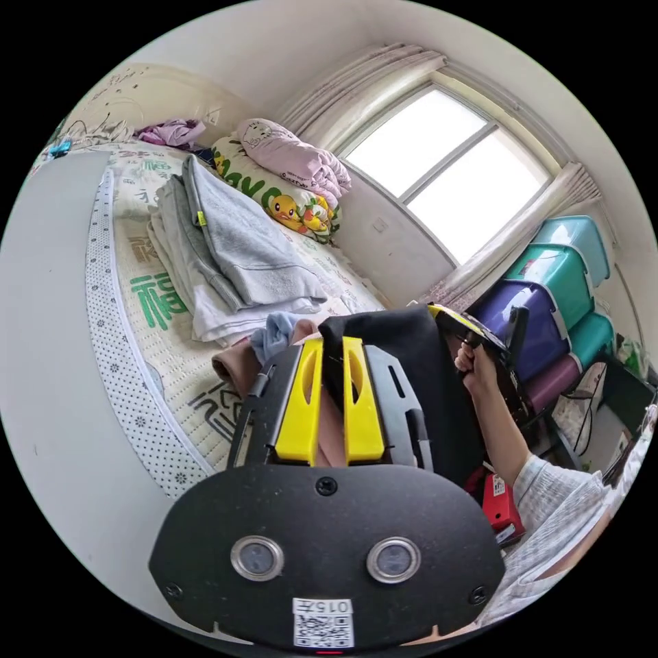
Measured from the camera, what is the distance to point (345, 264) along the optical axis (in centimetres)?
121.7

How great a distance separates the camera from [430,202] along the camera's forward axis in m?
1.203

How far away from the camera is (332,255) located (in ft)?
3.692

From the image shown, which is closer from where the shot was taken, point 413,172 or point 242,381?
point 242,381

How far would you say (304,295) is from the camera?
394 millimetres

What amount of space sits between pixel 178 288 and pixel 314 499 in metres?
0.327

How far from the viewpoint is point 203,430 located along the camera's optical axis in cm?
16.7

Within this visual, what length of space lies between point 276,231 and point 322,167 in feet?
2.146

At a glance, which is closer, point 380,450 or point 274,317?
point 380,450

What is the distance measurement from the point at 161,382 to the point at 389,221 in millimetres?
1500

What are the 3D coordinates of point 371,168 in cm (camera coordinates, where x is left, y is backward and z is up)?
(-35.5, -128.2, 144.7)

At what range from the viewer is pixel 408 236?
1208 millimetres

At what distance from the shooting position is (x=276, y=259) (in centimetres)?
33.8

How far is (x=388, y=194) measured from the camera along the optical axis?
118.7 centimetres

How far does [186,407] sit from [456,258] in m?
1.588

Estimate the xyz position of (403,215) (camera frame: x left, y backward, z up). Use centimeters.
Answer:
(-52.0, -117.3, 86.0)

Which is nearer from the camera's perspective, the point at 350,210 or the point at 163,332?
the point at 163,332

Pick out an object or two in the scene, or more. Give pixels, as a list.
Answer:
- black short-sleeved cotton shirt (411,356)
- window (445,178)
